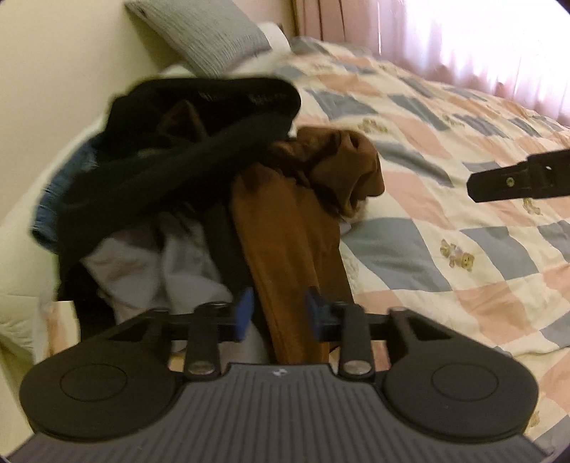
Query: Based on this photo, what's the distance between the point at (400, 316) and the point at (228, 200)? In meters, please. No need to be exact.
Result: 0.19 meters
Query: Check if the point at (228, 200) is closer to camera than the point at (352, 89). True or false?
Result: True
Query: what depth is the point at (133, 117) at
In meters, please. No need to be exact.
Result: 0.27 meters
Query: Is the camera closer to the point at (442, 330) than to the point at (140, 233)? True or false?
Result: True
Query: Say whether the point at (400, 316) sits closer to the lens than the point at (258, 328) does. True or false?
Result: True
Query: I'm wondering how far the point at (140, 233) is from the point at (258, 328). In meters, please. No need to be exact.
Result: 0.13 meters
